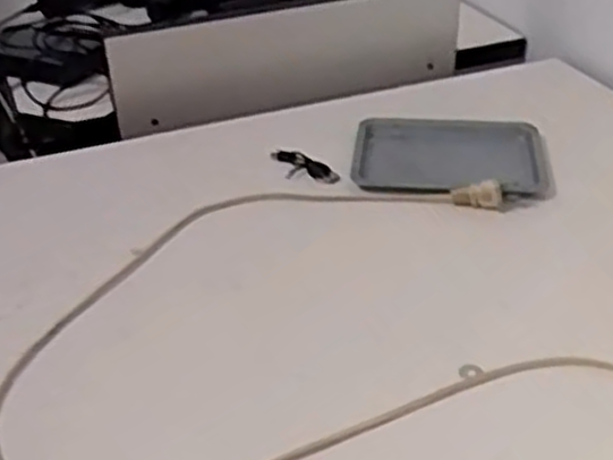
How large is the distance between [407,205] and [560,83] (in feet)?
0.920

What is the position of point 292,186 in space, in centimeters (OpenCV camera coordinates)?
(-1.2, -3.8, 76.0)

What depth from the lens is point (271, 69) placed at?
3.090ft

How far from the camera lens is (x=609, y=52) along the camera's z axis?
108.4cm

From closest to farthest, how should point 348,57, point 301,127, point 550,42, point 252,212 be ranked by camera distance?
point 252,212
point 301,127
point 348,57
point 550,42

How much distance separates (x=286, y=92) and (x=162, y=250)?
347 millimetres

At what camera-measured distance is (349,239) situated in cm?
68.0

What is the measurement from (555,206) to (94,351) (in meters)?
0.392

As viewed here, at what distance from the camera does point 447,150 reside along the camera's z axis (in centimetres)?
79.8

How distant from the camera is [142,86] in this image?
90.6 centimetres

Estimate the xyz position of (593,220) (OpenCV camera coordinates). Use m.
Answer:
(0.234, -0.008, 0.707)

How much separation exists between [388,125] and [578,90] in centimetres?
20.7

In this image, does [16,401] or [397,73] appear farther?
[397,73]

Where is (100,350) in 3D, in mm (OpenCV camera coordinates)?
(-137, 81, 579)

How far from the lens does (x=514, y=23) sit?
1.058 metres

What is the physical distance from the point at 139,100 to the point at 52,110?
3.46 inches

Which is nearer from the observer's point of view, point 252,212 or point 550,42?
point 252,212

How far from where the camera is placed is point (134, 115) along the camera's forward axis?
920mm

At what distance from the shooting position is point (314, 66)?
3.135 feet

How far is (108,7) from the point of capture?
3.705 feet

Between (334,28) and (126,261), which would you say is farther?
(334,28)

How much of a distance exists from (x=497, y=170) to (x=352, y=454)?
1.171ft

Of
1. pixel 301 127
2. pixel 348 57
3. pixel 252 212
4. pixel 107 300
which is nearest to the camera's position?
pixel 107 300
